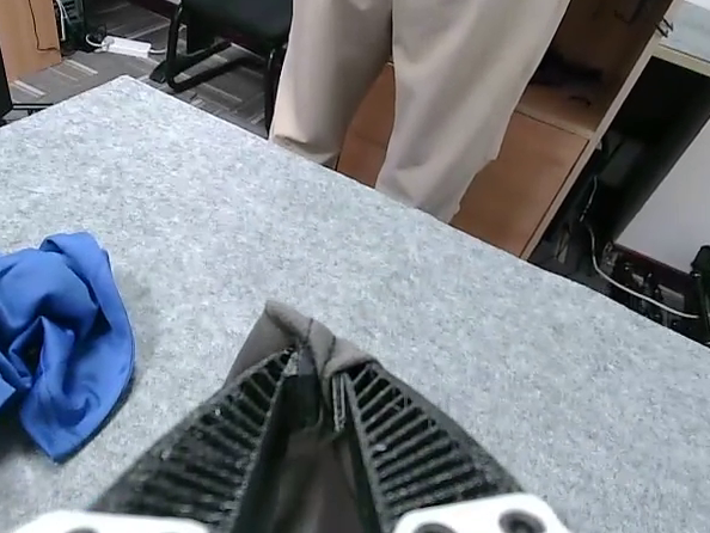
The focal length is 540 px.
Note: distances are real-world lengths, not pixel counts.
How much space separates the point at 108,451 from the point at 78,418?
0.089ft

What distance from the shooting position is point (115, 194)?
1.602ft

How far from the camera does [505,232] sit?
4.326 ft

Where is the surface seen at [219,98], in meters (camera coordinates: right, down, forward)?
(-0.467, -0.578, 1.863)

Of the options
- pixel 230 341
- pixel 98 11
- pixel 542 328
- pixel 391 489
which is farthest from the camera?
pixel 98 11

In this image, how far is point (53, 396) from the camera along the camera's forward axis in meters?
0.32

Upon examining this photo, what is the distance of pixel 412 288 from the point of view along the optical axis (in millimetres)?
467

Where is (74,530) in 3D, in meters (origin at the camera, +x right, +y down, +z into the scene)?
(-0.036, 0.034, 0.070)

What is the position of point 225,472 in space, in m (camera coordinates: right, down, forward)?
(-0.021, 0.033, 0.088)

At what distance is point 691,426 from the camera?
16.44 inches

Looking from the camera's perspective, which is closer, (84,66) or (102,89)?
(102,89)

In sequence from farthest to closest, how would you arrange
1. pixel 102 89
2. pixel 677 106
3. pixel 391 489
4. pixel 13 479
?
pixel 677 106, pixel 102 89, pixel 13 479, pixel 391 489

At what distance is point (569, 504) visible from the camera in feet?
1.16

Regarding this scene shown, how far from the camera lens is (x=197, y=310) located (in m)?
0.41

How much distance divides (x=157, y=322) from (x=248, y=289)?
0.241ft

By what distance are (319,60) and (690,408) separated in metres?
0.68

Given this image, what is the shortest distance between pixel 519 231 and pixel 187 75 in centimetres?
132.3

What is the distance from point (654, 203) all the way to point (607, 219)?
0.527ft

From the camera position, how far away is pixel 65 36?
1.88 meters

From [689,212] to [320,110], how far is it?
102.1 cm

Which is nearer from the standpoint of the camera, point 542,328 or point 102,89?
point 542,328

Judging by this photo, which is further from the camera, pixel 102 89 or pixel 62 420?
pixel 102 89

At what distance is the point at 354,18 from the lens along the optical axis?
79.9cm
